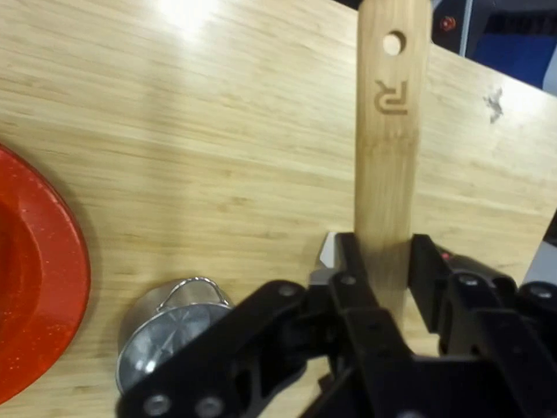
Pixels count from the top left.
[request] Does the handle seen at (387,145) lie farther from the camera than the spot at (133,130)? Return a boolean.
[reply] False
[request] Seen from the camera, which is farther off, the spot at (79,282) or the spot at (408,127)?
[reply] The spot at (79,282).
[request] Tell me the distance from the viewpoint to the spot at (436,314).
[reply] 5.3 in.
[request] Is the spot at (456,270) further away from the camera than the spot at (537,367)? Return a boolean.
[reply] True
[request] Depth of the spot at (99,184) from the viewer?
[reply] 14.1 in.
[request] distance from the spot at (436,314) to the handle seen at (387,145)?
[reply] 2.4 in.
